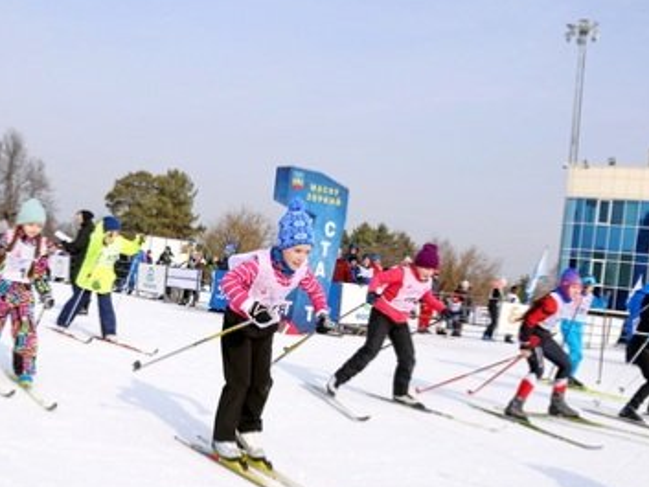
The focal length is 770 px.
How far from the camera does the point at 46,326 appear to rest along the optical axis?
11.5 meters

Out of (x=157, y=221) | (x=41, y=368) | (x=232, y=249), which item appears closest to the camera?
(x=41, y=368)

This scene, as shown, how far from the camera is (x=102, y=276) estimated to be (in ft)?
35.1

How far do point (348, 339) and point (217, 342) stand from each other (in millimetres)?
5225

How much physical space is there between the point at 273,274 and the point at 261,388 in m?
0.85

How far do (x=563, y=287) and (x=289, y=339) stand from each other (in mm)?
6208

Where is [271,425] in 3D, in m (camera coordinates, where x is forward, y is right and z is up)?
(7.27, -0.51, -1.74)

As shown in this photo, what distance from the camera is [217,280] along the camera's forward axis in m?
20.0

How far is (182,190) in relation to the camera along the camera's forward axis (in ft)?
211

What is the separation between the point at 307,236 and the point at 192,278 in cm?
1647

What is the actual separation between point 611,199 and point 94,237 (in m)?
48.2

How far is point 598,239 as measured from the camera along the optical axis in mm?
53436

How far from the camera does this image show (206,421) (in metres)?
7.03

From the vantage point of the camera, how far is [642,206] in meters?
53.2

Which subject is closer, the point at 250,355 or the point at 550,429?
the point at 250,355

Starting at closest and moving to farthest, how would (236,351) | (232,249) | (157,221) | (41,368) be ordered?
(236,351) → (41,368) → (232,249) → (157,221)

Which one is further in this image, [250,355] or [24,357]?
[24,357]

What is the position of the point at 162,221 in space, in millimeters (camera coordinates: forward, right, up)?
(62577, -13304, 1839)

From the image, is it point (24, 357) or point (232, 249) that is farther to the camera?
point (232, 249)

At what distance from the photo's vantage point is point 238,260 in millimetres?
5565

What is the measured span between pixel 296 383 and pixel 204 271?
42.2 feet

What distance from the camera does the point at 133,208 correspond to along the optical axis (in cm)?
6373

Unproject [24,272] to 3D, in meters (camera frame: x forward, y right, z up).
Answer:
(6.87, -2.77, -0.27)
